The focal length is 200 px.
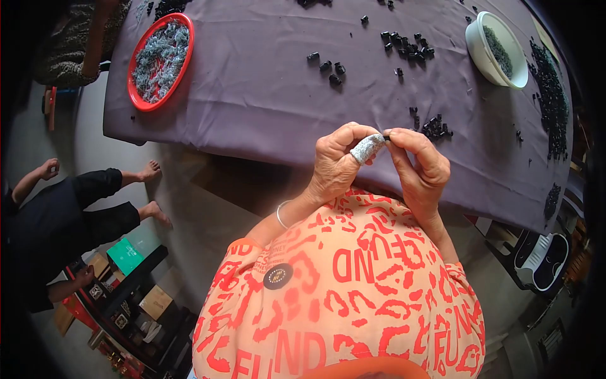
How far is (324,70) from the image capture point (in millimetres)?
267

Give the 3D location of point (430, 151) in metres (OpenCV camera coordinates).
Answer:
(0.141, -0.047, 0.172)

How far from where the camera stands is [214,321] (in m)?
0.159

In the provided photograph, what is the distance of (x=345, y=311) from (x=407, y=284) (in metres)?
0.072

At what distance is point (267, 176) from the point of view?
0.597 metres

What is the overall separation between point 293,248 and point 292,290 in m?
0.051

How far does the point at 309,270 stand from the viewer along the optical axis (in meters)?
0.190

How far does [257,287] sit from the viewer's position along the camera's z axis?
0.205 meters

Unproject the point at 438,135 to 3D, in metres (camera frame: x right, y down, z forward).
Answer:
(0.243, -0.105, 0.268)

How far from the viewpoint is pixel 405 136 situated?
0.615ft

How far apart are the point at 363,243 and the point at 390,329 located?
0.354 feet

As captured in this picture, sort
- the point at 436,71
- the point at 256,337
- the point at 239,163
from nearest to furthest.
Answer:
the point at 256,337 → the point at 436,71 → the point at 239,163

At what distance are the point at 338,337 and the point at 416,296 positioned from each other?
0.088 meters

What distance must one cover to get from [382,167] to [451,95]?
205mm

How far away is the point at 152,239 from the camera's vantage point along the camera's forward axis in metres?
1.457

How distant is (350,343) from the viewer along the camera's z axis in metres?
0.124

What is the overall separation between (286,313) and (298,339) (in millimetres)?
29

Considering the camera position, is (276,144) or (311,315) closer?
(311,315)

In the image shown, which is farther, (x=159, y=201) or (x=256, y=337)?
(x=159, y=201)

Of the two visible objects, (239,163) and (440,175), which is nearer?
(440,175)

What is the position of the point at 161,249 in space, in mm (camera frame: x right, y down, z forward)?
(-1038, 409, 1144)

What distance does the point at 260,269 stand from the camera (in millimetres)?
226

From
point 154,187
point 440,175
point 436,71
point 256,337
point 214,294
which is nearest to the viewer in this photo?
point 256,337
